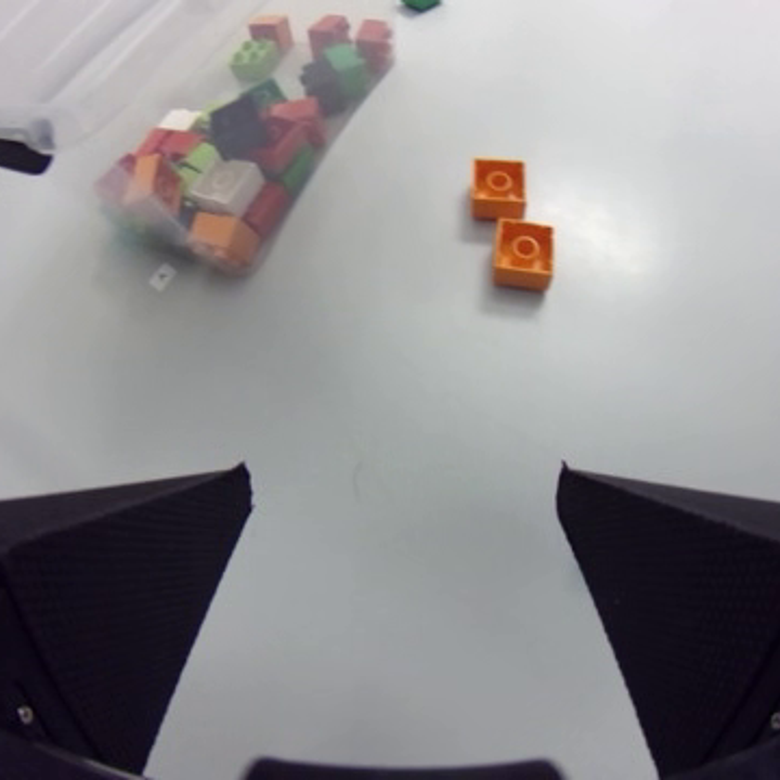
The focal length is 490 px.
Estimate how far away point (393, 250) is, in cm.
28.6
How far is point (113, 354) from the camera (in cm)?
28.9
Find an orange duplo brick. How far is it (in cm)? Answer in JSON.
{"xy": [521, 237], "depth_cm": 25.7}
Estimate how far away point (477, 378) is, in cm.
25.6
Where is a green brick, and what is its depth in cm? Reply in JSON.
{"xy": [256, 57], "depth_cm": 19.6}
